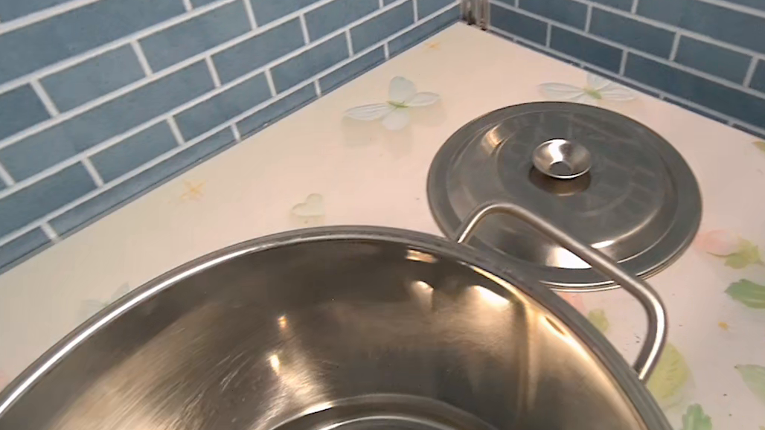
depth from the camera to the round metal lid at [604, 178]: 49 centimetres
